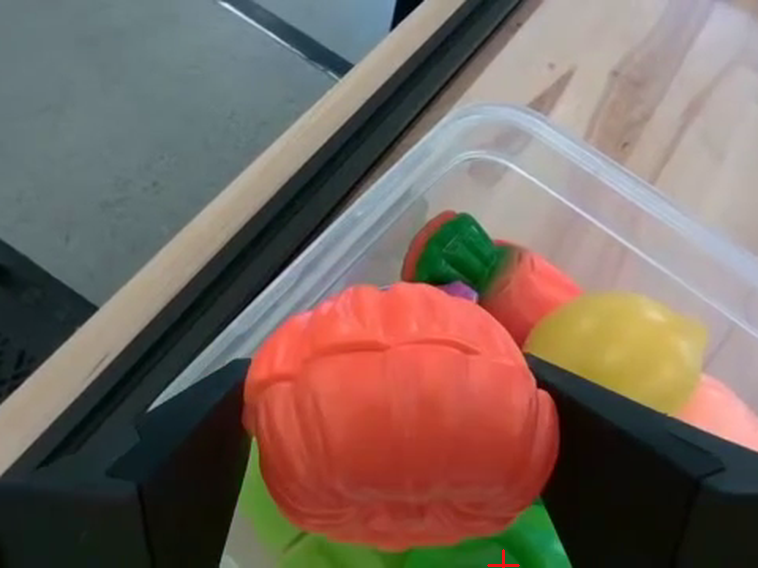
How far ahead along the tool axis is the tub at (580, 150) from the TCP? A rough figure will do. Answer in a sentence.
Measured along the approach axis, the fingertips are short of the tub at (580, 150) by 7 cm.
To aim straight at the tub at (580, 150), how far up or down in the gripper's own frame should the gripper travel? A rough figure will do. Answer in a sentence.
In the gripper's frame, the tub at (580, 150) sits relative to its pointing line, up or down, at 4 cm up.
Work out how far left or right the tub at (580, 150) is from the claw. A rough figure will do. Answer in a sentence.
In the left-right direction, the tub at (580, 150) is displaced from the claw by 7 cm right.
